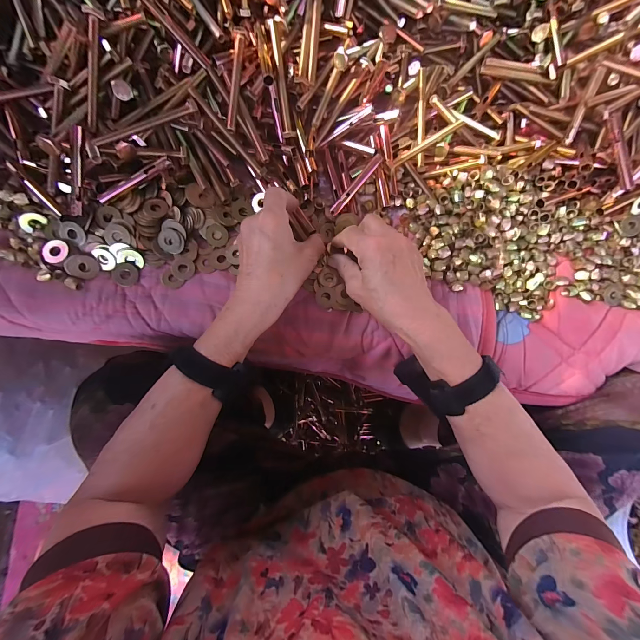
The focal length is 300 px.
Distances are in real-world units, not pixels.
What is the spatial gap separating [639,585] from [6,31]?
0.718m

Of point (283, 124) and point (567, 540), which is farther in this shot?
point (283, 124)

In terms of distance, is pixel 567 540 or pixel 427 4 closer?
pixel 567 540

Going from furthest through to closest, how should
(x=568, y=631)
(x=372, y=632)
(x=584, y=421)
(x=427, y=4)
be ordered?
(x=584, y=421), (x=427, y=4), (x=372, y=632), (x=568, y=631)

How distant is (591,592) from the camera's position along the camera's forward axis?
189 mm

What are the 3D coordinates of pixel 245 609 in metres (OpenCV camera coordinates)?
(-0.055, 0.213, 0.222)

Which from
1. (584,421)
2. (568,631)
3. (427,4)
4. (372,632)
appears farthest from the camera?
(584,421)

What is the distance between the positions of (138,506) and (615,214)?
60.1 centimetres

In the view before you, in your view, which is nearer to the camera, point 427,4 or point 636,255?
point 427,4

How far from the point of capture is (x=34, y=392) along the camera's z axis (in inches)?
20.45

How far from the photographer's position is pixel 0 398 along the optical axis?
477 millimetres

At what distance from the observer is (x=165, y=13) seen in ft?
0.980

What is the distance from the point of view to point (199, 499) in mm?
319

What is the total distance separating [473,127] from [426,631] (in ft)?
1.607

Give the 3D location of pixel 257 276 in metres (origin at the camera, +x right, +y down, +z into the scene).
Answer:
(-0.056, -0.039, 0.269)

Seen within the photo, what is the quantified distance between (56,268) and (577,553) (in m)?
0.503

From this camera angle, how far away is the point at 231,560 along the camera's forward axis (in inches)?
11.18

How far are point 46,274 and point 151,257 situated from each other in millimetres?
97

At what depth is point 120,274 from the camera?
1.055ft

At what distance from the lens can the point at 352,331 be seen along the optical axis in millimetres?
343

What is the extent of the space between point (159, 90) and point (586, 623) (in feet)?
1.826

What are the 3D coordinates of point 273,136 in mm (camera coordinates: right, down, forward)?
(-54, -214, 351)

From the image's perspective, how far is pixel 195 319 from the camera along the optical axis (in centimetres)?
32.6
